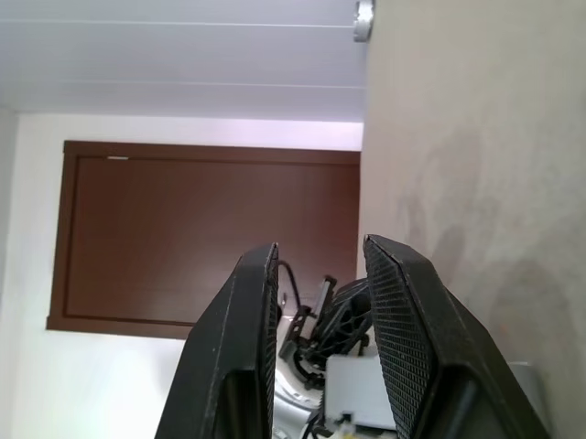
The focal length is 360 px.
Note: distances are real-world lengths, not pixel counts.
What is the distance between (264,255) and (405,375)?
0.132 feet

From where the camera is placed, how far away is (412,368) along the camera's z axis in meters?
0.070

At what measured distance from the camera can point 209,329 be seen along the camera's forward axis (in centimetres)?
6.6

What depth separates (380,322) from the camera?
0.313 feet

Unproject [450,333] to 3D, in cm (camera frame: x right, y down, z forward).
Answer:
(2.8, 2.0, 6.3)

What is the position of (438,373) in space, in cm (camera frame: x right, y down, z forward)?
(2.5, 2.5, 5.9)

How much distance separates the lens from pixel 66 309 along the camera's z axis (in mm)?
1364

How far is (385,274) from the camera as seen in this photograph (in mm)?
87

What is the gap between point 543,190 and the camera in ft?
0.441

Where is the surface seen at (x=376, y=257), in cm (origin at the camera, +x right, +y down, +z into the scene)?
(2.3, 1.0, 9.5)

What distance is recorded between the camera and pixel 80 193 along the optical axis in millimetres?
1397

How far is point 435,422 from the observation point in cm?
6.4

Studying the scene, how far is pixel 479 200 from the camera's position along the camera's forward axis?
0.187 metres
